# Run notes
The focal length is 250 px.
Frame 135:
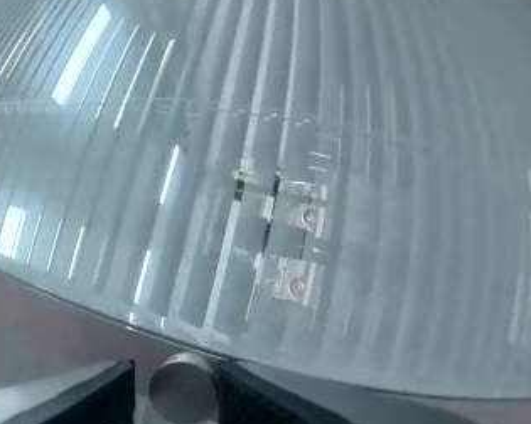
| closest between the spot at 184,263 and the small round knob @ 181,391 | the small round knob @ 181,391 |
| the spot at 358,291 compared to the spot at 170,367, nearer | the spot at 170,367 |
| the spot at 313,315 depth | 0.15 metres |
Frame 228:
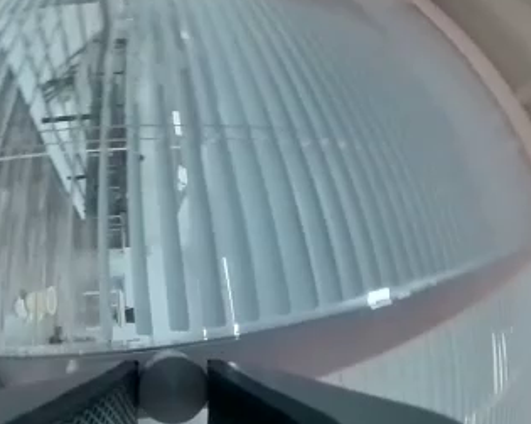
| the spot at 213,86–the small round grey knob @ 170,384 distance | 0.25 metres |
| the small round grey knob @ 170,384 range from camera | 0.10 metres |
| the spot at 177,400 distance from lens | 0.09 metres |
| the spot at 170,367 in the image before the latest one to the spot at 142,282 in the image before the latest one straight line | 0.07 metres |
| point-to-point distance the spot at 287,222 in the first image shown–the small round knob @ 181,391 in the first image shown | 0.11 metres |
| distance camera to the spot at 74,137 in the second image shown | 0.16 metres |
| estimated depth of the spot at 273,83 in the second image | 0.28 metres |
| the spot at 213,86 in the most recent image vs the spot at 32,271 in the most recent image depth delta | 0.13 metres |
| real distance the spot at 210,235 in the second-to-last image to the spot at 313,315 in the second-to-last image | 0.08 metres |
